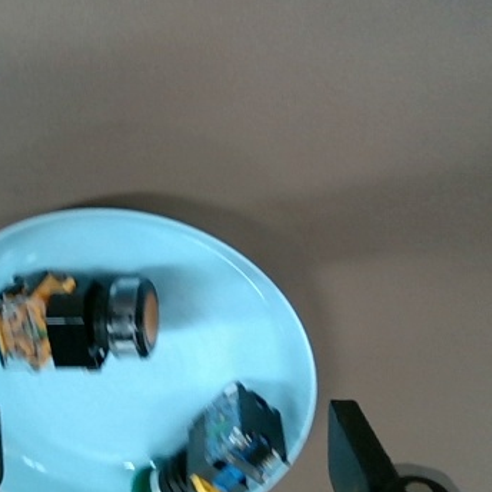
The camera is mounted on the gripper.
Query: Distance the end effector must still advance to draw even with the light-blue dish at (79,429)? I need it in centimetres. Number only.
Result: 11.8
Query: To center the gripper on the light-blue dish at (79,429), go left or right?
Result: left
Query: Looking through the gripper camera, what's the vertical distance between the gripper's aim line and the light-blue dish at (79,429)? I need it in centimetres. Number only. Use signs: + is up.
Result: -6.6
